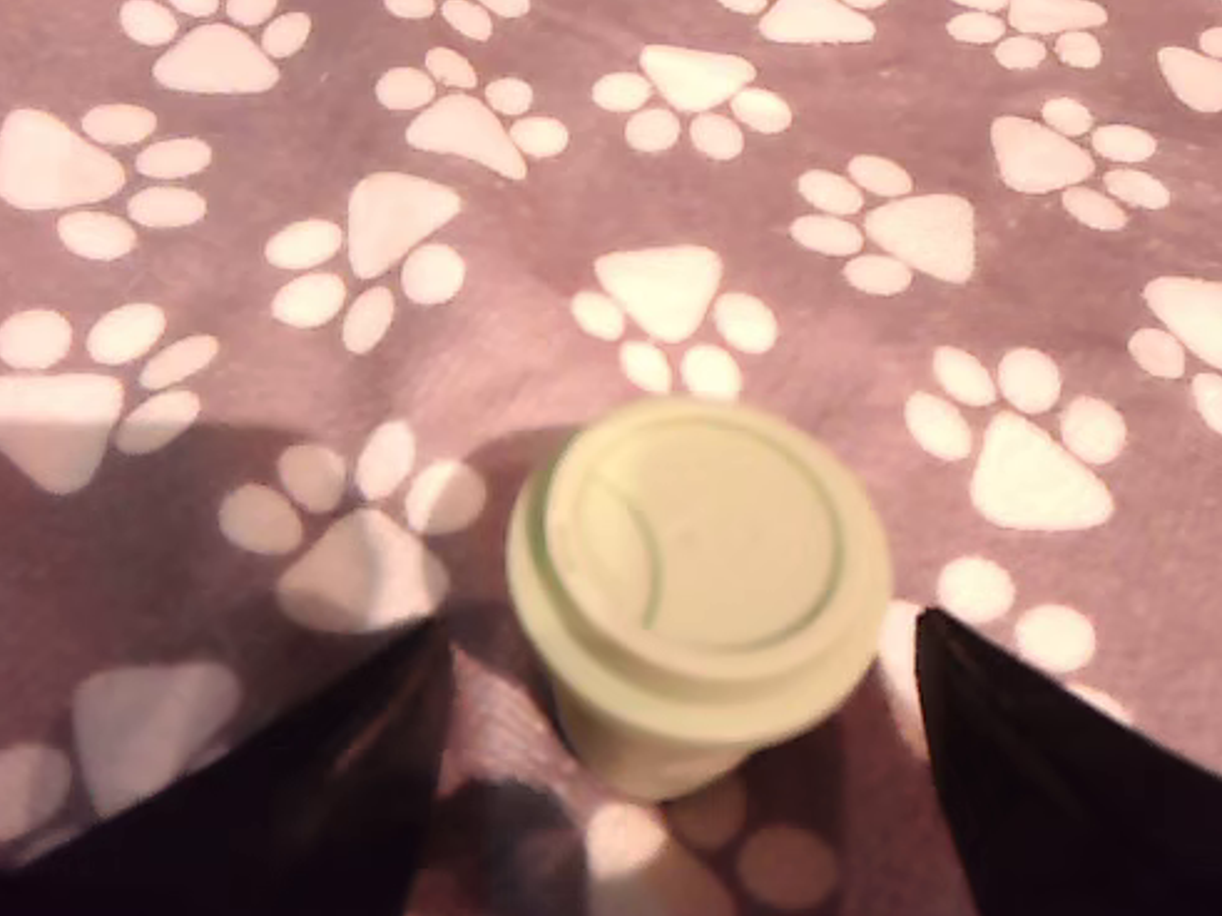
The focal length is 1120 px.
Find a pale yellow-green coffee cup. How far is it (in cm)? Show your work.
Location: (703, 571)
Opposite edges: (608, 415), (782, 737)
Size in the image = √((782 − 608)² + (737 − 415)²) = 366 px
Real size ≈ 3.4 cm
Distance = focal length × real size ÷ size in the image = 1120 × 3.4 ÷ 366 = 10.4 cm
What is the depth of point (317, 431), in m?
0.151
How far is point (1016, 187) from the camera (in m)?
0.196
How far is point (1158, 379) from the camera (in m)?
0.173
